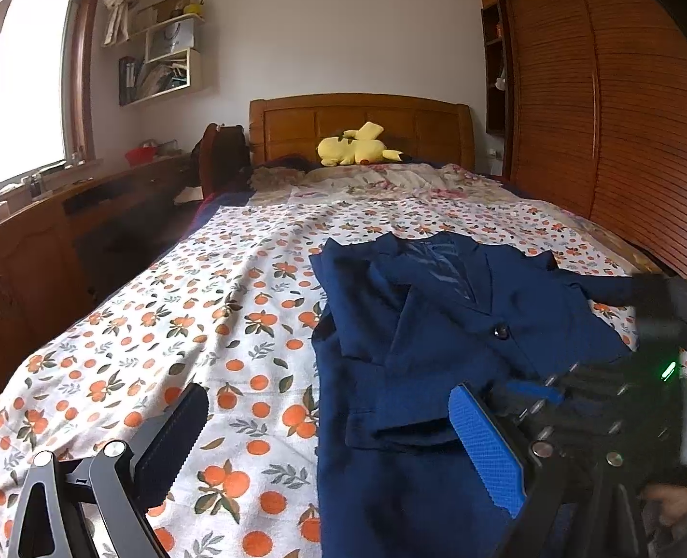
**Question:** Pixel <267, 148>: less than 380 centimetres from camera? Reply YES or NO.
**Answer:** YES

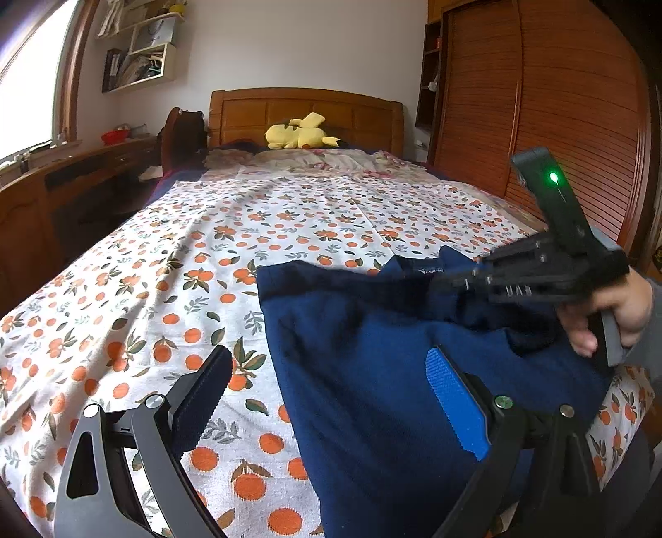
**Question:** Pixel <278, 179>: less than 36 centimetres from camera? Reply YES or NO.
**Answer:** NO

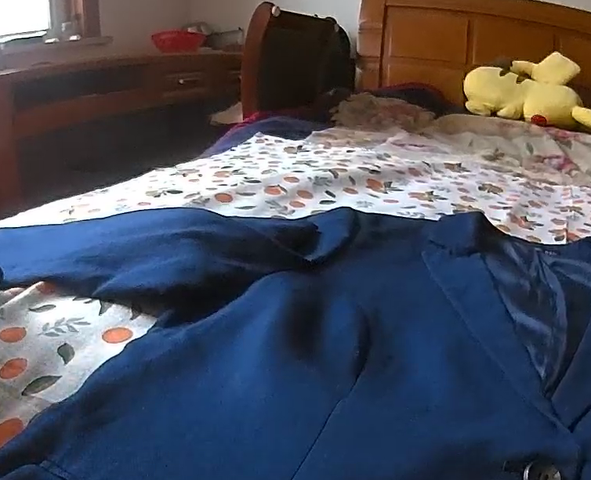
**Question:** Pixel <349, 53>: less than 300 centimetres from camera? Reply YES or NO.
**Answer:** YES

